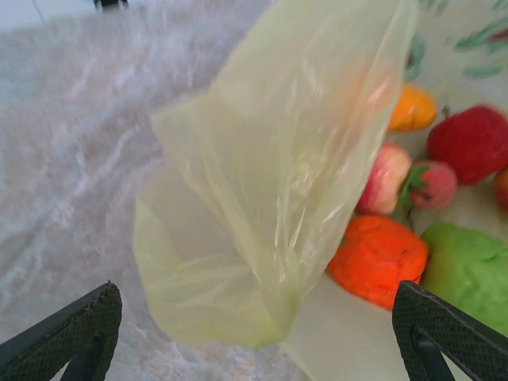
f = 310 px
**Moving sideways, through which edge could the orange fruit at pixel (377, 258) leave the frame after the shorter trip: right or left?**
right

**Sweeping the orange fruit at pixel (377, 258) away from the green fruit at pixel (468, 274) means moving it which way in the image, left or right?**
left

